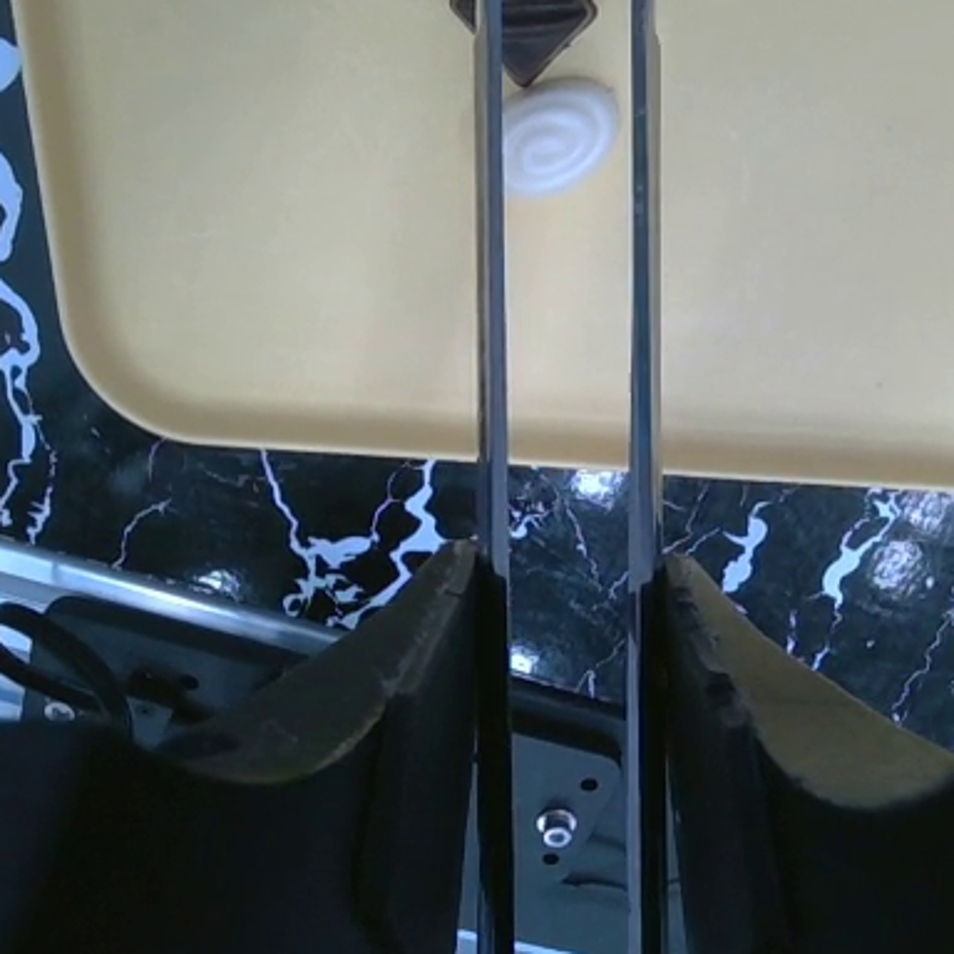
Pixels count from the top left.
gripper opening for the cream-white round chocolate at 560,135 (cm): 3
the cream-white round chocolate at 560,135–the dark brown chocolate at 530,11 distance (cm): 3
